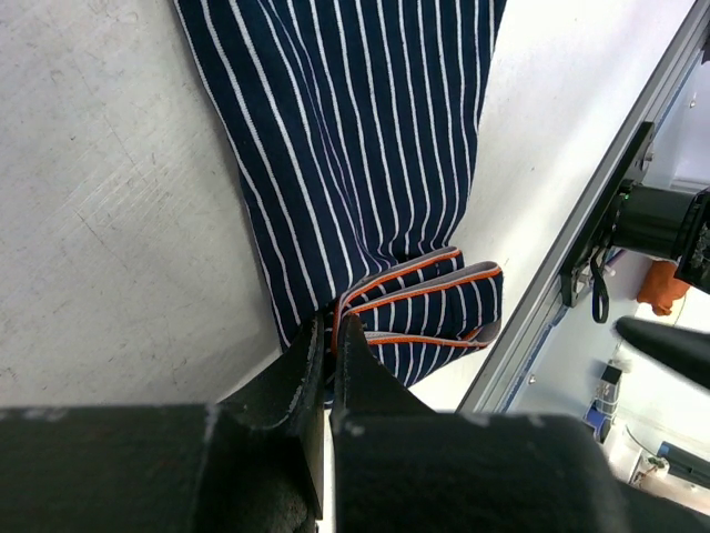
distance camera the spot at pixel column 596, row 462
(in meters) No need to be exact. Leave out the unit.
0.03
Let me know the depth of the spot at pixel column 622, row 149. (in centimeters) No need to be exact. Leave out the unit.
40
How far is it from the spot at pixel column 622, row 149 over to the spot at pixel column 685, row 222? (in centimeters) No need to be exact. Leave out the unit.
8
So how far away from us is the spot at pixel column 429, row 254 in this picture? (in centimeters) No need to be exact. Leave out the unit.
16
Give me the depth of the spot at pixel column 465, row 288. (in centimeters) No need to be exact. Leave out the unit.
15
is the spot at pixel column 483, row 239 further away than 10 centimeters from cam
Yes.
